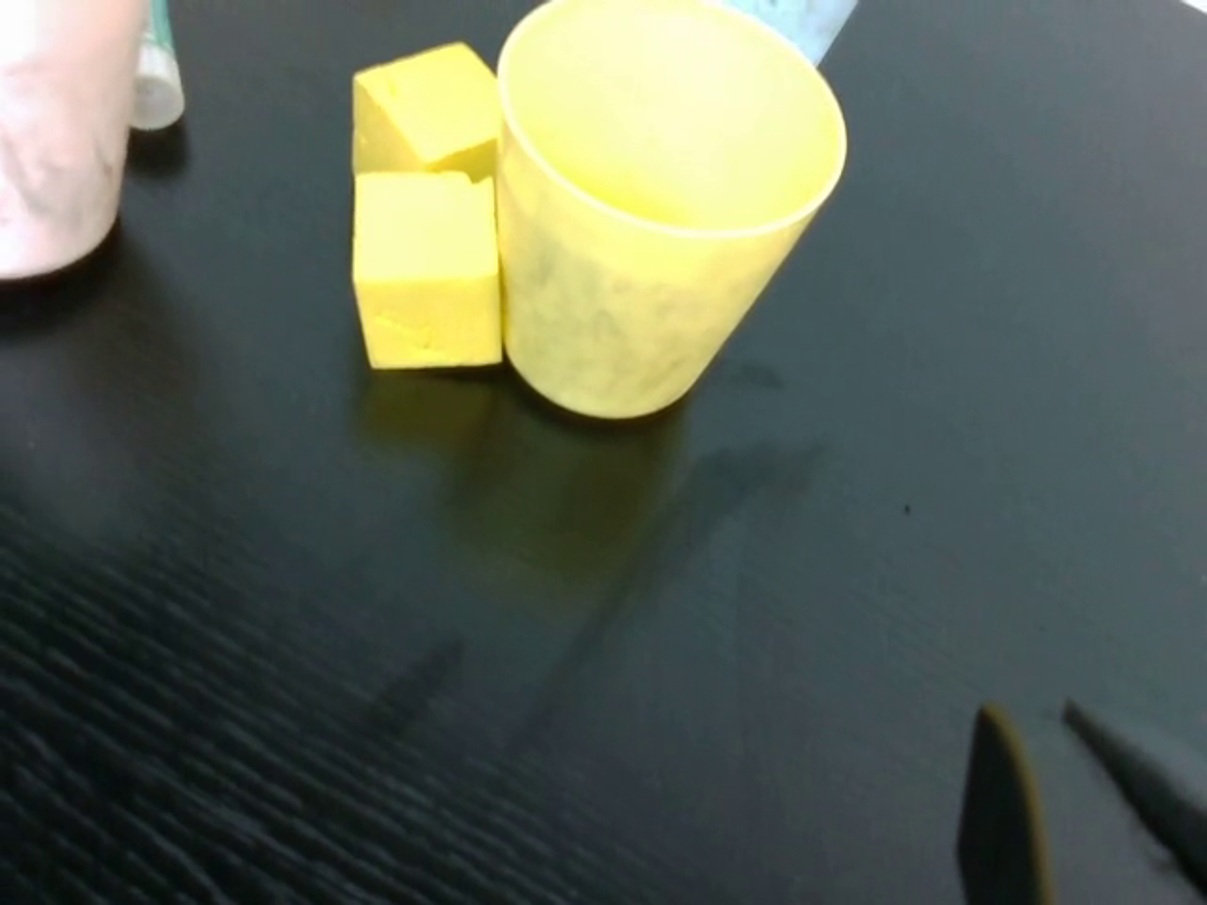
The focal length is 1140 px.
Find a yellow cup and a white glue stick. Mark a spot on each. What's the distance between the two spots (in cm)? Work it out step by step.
Yellow cup: at (672, 142), depth ≈ 31.4 cm
White glue stick: at (157, 83), depth ≈ 33.2 cm
Offset in the image plane ≈ 14.9 cm
Depth offset = 33.2 - 31.4 = 1.8 cm
Total distance = √(offset in the image plane² + depth offset²) = √(14.9² + 1.8²) = 15.0 cm
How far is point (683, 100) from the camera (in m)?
0.304
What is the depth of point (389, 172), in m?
0.326
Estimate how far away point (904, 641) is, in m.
0.303
